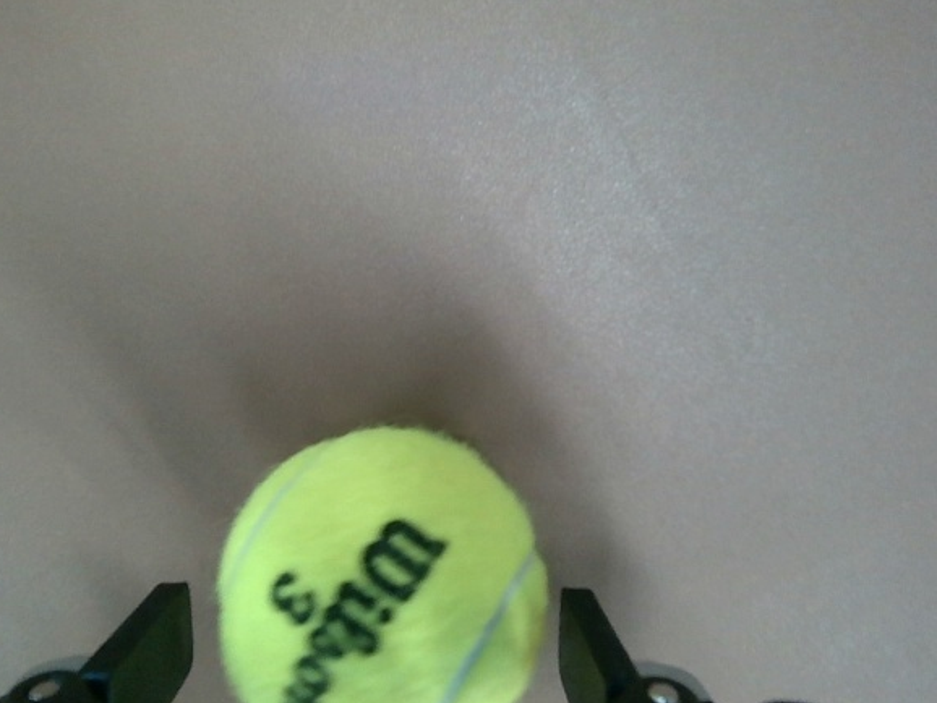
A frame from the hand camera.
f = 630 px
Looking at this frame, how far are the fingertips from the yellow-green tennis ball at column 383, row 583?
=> 5.3cm
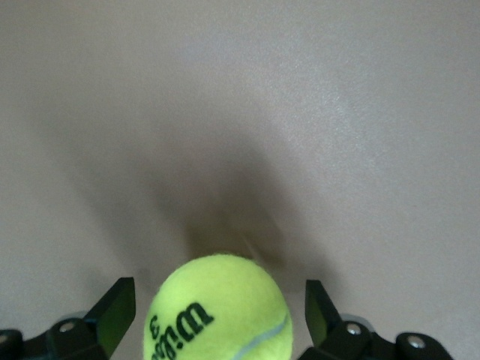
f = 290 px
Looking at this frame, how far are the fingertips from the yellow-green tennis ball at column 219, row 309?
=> 5.2cm
